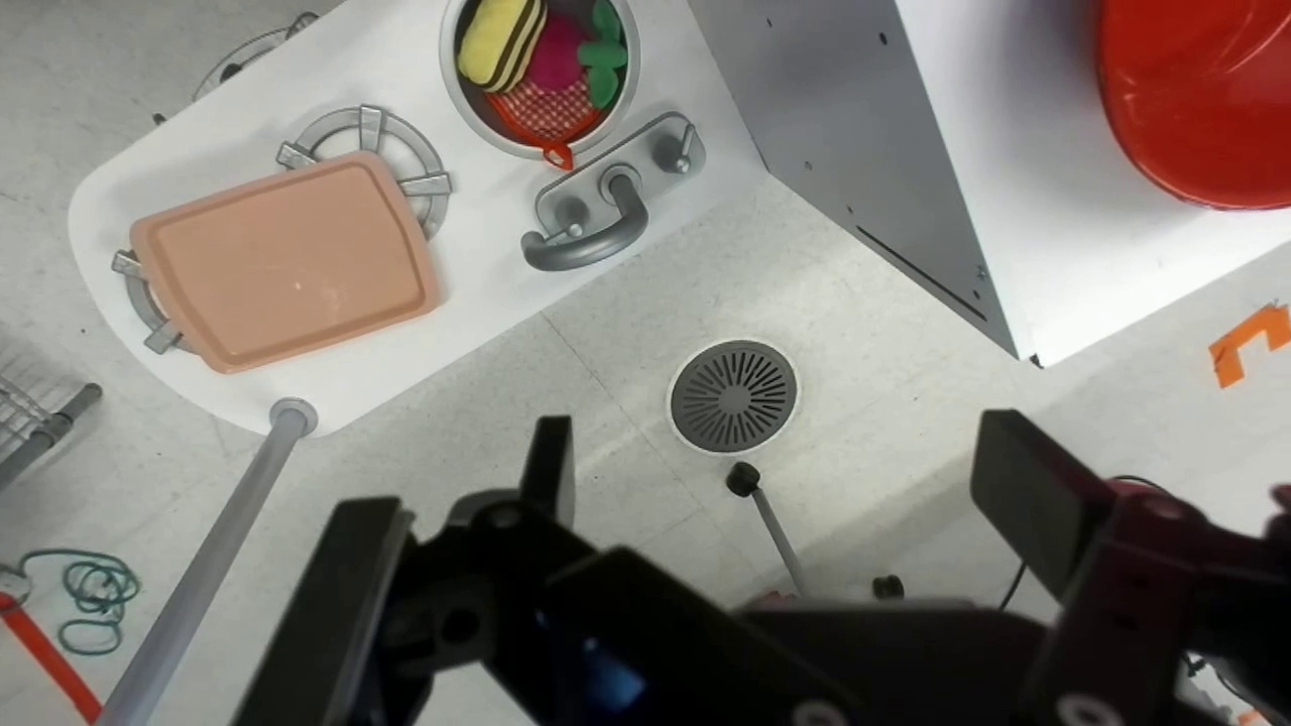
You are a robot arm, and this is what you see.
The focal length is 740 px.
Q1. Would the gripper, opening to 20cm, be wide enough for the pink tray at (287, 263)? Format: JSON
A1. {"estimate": true}

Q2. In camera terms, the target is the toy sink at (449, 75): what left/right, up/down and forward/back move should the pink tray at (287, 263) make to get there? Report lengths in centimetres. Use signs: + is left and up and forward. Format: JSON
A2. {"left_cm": -14.4, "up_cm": 15.0, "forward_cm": -2.6}

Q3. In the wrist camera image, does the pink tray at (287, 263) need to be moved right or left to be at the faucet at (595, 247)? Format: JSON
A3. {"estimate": "right"}

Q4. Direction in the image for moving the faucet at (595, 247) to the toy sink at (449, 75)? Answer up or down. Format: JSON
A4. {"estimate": "up"}

